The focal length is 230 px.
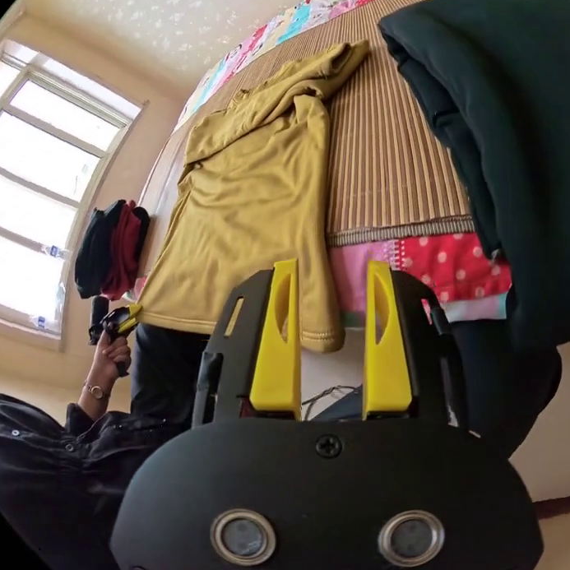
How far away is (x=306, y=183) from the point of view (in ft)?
0.890

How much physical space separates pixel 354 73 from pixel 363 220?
30.7 centimetres

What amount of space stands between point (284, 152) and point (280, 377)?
351 millimetres

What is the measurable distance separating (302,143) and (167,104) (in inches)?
82.22

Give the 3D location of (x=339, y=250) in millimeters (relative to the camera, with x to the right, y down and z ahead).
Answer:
(56, -36, 230)

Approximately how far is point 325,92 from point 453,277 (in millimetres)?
337

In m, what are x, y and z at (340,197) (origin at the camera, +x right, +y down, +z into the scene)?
(0.060, -0.098, 0.240)

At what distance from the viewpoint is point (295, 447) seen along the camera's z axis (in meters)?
0.047

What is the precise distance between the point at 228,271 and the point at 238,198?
0.131 metres

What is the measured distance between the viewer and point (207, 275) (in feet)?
1.221

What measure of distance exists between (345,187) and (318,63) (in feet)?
0.788

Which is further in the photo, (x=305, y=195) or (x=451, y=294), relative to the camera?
(x=305, y=195)

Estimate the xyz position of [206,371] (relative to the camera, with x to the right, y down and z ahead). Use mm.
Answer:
(-27, 29, 74)

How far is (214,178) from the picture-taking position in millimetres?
461

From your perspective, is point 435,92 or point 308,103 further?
point 308,103

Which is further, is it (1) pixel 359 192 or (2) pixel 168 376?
(2) pixel 168 376

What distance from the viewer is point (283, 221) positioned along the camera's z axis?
28.8cm

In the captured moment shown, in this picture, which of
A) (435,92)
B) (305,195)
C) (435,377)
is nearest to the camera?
(435,377)

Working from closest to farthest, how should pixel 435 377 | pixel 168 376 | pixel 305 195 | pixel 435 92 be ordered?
pixel 435 377 → pixel 435 92 → pixel 305 195 → pixel 168 376

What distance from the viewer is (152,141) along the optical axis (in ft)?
4.950

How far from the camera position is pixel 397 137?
20.1cm

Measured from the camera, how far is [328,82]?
27.7 cm

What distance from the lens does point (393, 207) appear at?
0.633 ft
